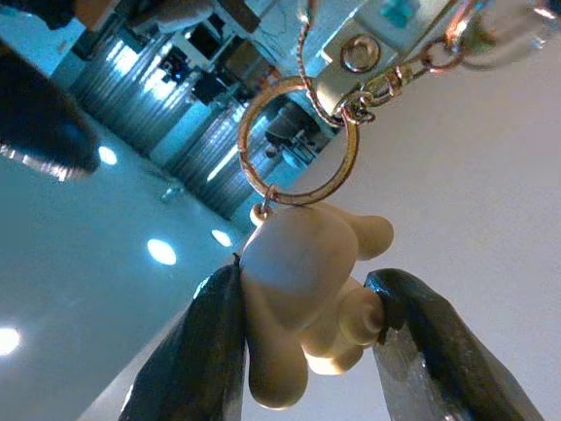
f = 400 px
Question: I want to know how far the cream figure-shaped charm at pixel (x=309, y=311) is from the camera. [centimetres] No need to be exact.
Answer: 8

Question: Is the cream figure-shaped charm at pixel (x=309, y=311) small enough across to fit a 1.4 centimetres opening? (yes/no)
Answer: no

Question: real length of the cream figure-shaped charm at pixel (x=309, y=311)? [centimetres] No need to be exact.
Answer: 4

